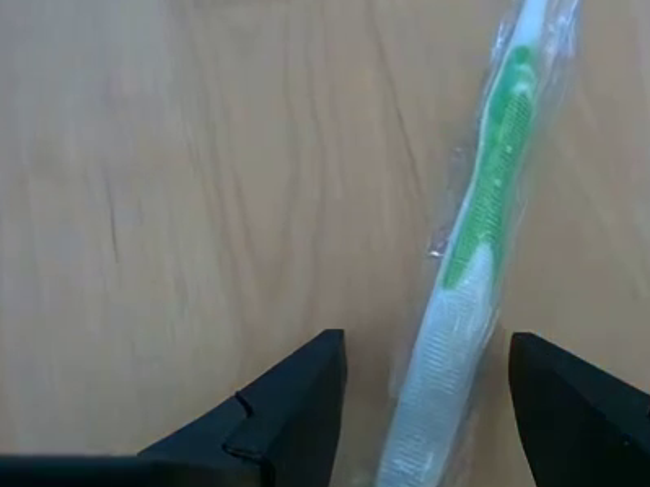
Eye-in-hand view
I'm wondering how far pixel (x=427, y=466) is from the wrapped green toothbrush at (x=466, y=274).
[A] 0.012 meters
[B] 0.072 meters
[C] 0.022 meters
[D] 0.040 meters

[D] 0.040 meters

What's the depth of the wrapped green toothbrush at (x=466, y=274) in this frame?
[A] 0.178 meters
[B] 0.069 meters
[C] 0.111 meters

[C] 0.111 meters

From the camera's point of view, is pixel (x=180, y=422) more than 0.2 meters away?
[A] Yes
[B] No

[B] No

